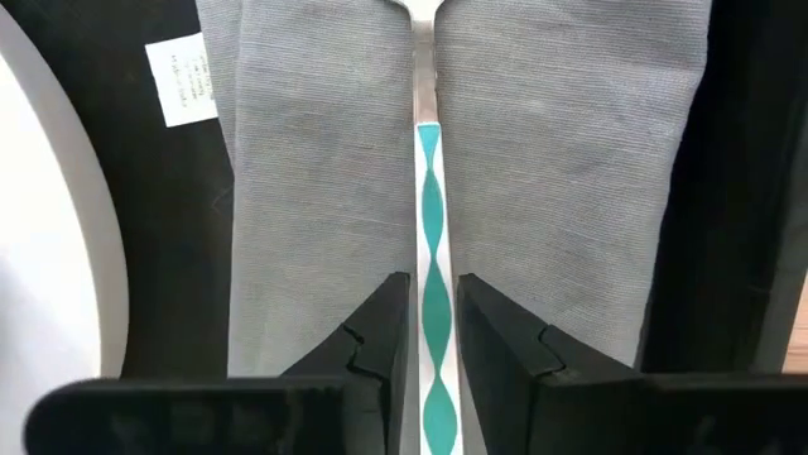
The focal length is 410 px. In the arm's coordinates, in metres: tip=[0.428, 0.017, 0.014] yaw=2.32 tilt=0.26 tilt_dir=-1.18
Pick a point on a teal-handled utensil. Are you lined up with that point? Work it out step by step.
Teal-handled utensil: pixel (429, 240)
Going straight down, the gripper lands at: (445, 293)
Gap right in the picture ≈ -0.005 m
Gap up in the picture ≈ 0.013 m
Picture right, in the arm's axes = (cos(yaw), sin(yaw)) = (cos(2.32), sin(2.32)) = (-0.681, 0.732)
Picture up, in the arm's axes = (-sin(yaw), cos(yaw)) = (-0.732, -0.681)
Move = gap right · picture right + gap up · picture up = -0.005 · (-0.681, 0.732) + 0.013 · (-0.732, -0.681) = (-0.006, -0.013) m
New position = tip + move = (0.428, 0.017) + (-0.006, -0.013) = (0.422, 0.004) m
Distance to move = √((-0.006)² + (-0.013)²) = 0.014 m
Lined up (within 0.02 m)? 0.014 < 0.02, so yes
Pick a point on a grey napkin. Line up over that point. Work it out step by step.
Grey napkin: pixel (556, 152)
Going straight down, the gripper lands at: (445, 293)
Gap right in the picture ≈ 0.026 m
Gap up in the picture ≈ 0.038 m
Picture right, in the arm's axes = (cos(yaw), sin(yaw)) = (cos(2.32), sin(2.32)) = (-0.681, 0.732)
Picture up, in the arm's axes = (-sin(yaw), cos(yaw)) = (-0.732, -0.681)
Move = gap right · picture right + gap up · picture up = 0.026 · (-0.681, 0.732) + 0.038 · (-0.732, -0.681) = (-0.046, -0.007) m
New position = tip + move = (0.428, 0.017) + (-0.046, -0.007) = (0.382, 0.010) m
Distance to move = √((-0.046)² + (-0.007)²) = 0.047 m
Lined up before the move (within 0.02 m)? 0.047 ≥ 0.02, so no
